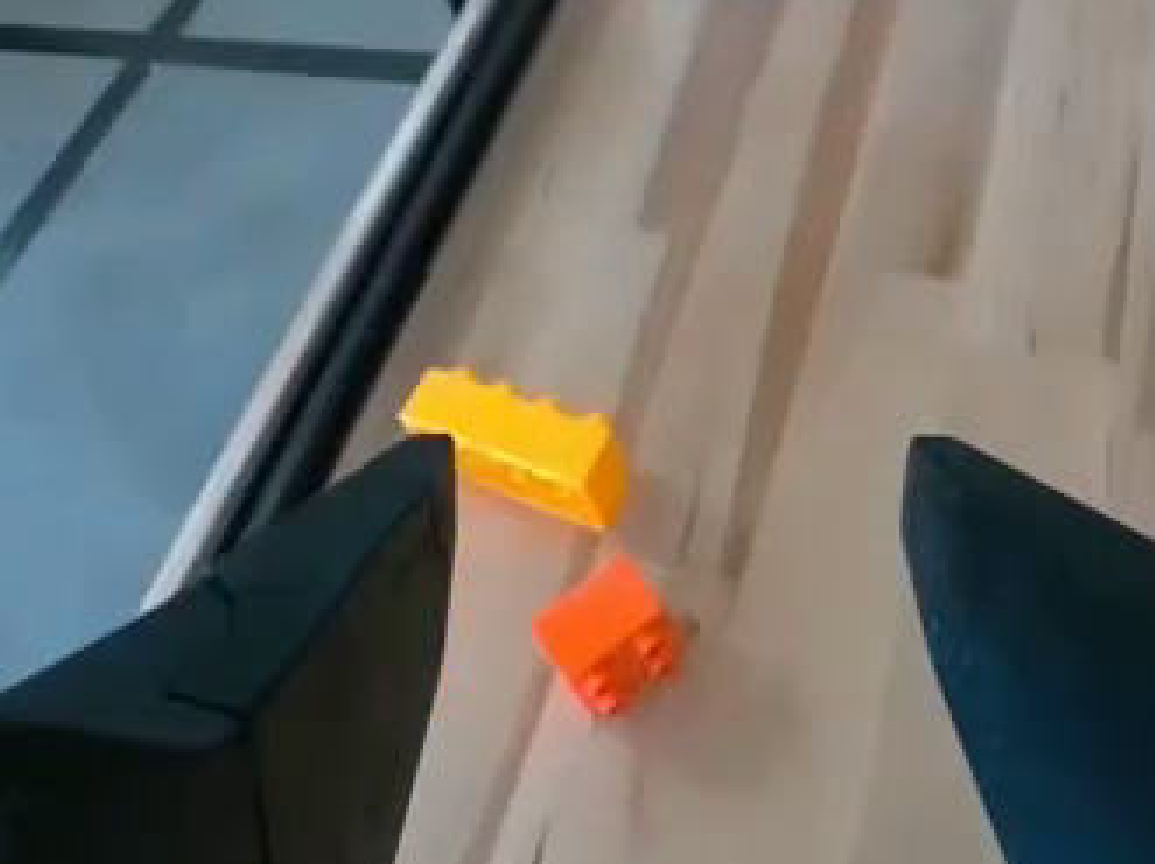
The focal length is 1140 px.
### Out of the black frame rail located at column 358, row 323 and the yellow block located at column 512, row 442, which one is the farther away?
The black frame rail

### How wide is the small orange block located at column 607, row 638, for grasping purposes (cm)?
Approximately 3 centimetres

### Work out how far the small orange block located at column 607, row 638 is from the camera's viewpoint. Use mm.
Approximately 288 millimetres

